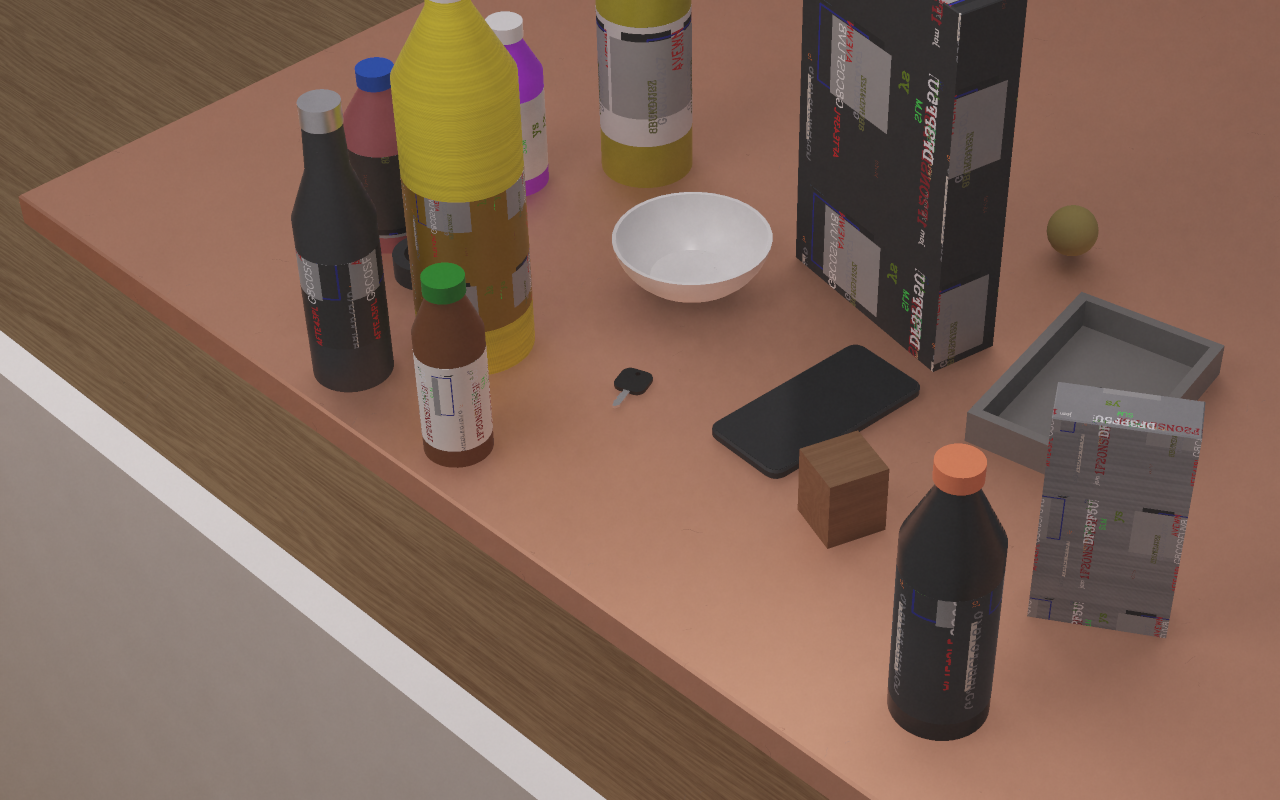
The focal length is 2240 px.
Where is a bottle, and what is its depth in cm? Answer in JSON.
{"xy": [339, 256], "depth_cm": 156.4}
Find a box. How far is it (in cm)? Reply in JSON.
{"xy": [1114, 508], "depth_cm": 137.3}
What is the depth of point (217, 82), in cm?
352.7
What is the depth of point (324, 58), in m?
2.010
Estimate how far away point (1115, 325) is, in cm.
166.0
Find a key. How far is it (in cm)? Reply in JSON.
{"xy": [631, 384], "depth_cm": 163.6}
